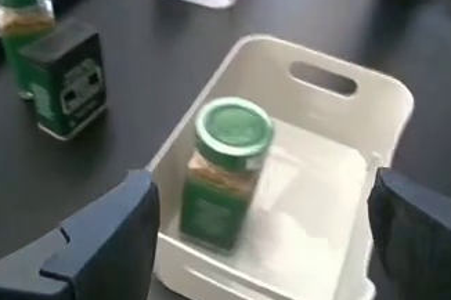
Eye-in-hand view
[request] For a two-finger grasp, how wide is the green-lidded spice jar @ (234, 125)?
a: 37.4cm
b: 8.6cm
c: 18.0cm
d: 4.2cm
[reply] d
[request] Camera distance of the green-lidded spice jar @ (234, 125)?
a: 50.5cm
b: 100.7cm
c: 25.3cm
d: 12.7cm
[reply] c
